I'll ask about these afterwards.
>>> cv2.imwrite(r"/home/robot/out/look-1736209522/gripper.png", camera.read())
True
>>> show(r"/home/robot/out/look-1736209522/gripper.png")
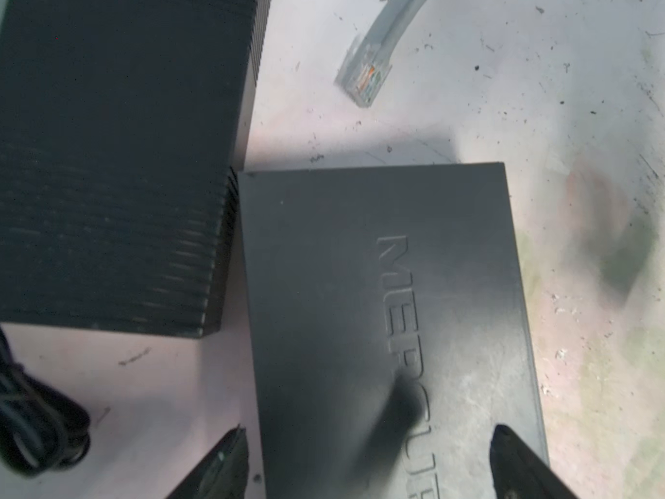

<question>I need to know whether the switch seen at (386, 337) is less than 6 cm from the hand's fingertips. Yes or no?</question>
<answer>Yes.</answer>
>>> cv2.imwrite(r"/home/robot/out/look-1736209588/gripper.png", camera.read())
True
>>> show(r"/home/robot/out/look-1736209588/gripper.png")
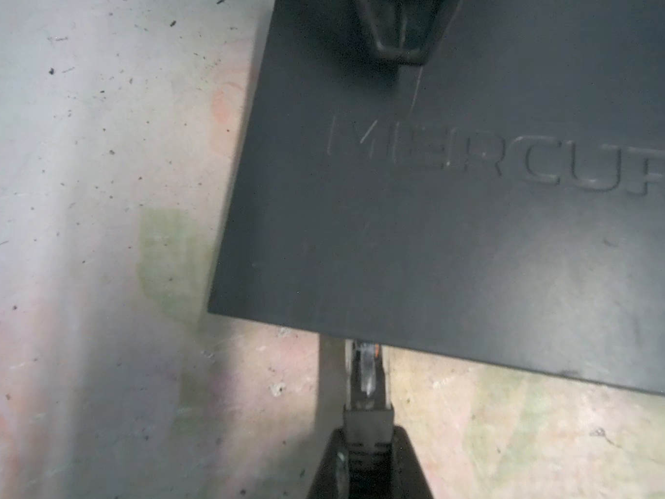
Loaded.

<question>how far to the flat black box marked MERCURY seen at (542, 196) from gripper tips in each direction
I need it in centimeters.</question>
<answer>5.4 cm to the right / 5.8 cm up / 3.2 cm forward.</answer>
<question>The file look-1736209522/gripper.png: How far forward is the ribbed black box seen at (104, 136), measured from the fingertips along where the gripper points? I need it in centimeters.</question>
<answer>4.1 cm.</answer>
